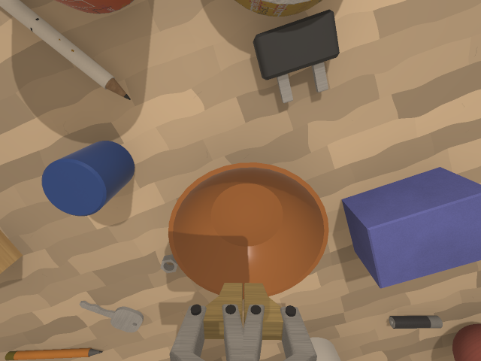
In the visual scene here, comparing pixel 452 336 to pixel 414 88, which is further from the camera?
pixel 452 336

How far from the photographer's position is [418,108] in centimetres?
17.1

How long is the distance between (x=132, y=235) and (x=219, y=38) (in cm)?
15.8

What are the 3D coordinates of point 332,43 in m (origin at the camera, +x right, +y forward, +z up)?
(0.051, 0.141, 0.076)

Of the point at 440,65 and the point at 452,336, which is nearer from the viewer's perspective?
the point at 440,65

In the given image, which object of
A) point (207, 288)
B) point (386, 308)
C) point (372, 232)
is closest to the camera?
point (372, 232)

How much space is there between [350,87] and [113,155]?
0.158 metres

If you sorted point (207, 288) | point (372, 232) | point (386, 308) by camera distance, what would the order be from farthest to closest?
point (386, 308), point (207, 288), point (372, 232)

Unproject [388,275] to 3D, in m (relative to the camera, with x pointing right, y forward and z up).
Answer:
(0.098, 0.169, -0.063)

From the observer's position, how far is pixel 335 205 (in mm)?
197

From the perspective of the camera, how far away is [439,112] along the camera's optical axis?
172 millimetres

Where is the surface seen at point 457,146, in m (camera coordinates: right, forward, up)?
(0.154, 0.181, 0.024)

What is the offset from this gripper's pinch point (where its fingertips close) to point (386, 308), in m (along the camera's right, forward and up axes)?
(0.135, 0.108, -0.063)

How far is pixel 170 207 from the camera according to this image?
19.6cm

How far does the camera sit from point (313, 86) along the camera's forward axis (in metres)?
0.165

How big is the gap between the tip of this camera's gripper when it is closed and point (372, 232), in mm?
87

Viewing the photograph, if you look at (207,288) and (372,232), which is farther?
(207,288)

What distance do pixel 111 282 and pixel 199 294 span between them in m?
0.078

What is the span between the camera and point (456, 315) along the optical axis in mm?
243

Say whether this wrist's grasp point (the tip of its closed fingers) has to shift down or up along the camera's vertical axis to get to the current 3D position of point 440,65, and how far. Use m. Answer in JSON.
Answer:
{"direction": "up", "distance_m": 0.129}

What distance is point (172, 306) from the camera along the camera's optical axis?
233 millimetres

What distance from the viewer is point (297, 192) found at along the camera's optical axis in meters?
0.171

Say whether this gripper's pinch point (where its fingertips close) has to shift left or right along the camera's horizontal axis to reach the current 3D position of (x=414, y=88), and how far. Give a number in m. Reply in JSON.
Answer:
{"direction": "right", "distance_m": 0.112}

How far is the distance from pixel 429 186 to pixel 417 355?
20.7cm

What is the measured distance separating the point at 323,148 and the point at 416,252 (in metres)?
0.088

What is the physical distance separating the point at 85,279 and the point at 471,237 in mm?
288

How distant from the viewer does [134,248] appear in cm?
20.9
